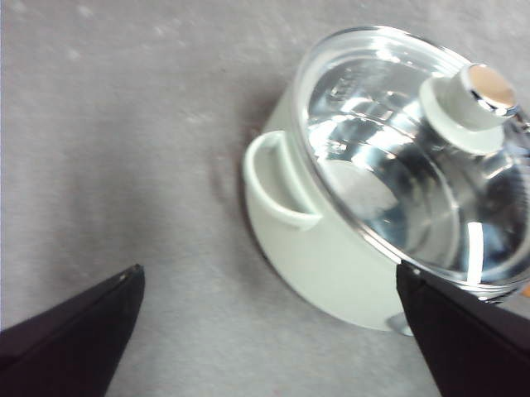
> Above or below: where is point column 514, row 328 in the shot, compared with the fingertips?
Below.
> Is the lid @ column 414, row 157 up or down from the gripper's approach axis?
Down.
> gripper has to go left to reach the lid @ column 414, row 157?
Nope.
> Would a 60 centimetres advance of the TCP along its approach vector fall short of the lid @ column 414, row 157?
Nope.
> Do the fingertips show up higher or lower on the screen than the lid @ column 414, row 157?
Lower.
